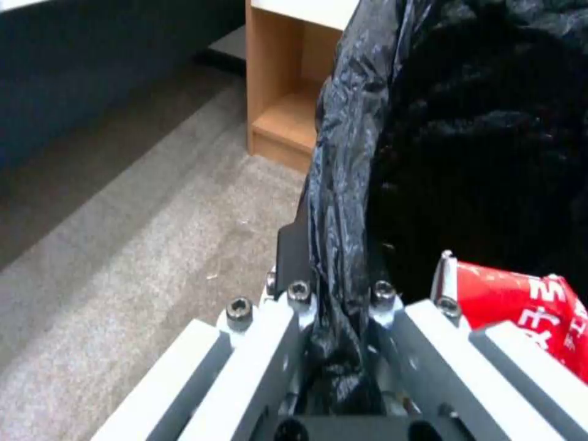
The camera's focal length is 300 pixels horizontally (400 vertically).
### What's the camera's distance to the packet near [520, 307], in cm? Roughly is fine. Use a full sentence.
Measured from the camera, the packet near [520, 307] is 12 centimeters away.

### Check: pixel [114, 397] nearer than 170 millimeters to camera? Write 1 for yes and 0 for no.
0

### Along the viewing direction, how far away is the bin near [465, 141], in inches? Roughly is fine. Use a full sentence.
The distance between the lens and the bin near [465, 141] is 7 inches.

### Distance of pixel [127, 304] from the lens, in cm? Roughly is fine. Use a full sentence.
Pixel [127, 304] sits 50 centimeters from the camera.

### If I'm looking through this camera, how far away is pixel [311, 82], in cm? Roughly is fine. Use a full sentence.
From where the picture was taken, pixel [311, 82] is about 91 centimeters away.

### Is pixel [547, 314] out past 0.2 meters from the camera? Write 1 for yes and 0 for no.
0

